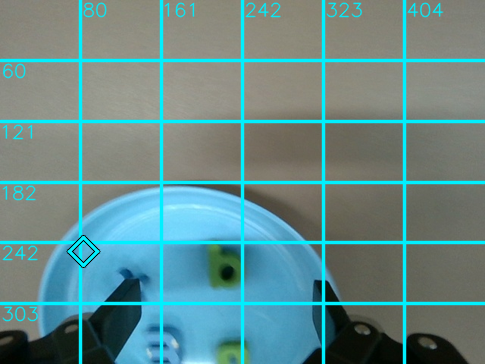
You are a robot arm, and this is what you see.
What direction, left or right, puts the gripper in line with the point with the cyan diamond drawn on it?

left

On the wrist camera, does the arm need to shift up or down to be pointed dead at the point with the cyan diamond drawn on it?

up

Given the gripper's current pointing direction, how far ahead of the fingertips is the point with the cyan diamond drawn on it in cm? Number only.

3.5

